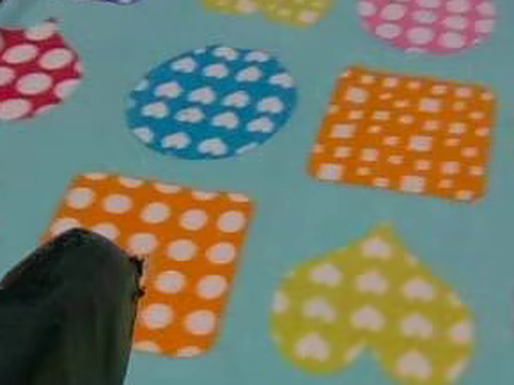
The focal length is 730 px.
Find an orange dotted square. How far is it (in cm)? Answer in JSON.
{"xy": [399, 132], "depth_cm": 57.3}
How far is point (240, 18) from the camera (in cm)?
65.8
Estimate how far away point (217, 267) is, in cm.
48.1
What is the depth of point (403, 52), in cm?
63.9
